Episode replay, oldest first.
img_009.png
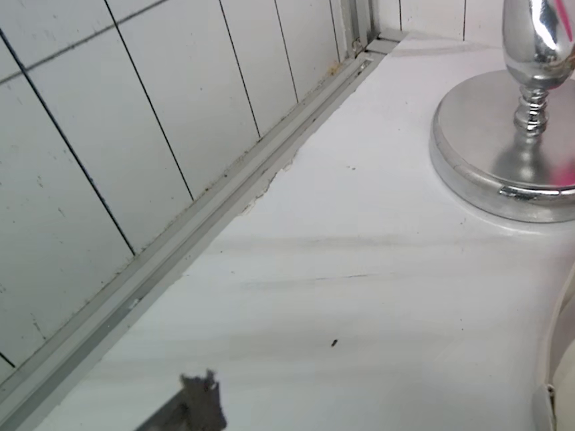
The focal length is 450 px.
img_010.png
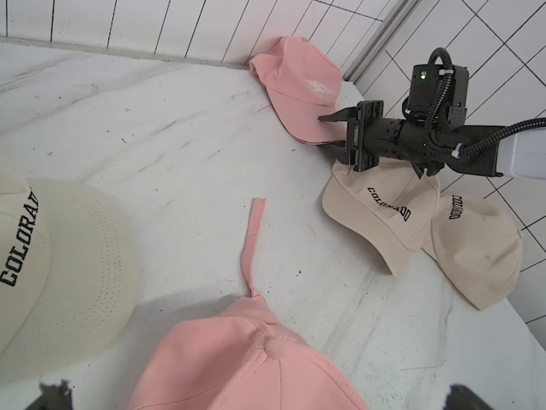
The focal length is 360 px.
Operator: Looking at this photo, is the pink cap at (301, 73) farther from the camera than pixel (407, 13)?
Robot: no
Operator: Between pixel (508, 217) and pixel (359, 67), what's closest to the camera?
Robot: pixel (508, 217)
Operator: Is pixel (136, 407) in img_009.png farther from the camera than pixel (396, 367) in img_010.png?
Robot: no
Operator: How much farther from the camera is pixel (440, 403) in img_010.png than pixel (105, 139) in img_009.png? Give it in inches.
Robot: 6.0
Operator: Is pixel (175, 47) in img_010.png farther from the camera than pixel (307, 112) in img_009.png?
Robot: yes
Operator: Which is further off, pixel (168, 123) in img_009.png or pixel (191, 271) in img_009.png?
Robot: pixel (168, 123) in img_009.png
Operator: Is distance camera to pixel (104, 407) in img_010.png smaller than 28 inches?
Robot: yes
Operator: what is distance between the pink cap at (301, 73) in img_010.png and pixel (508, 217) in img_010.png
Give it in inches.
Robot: 16.8
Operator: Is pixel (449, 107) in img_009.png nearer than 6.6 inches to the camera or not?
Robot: no
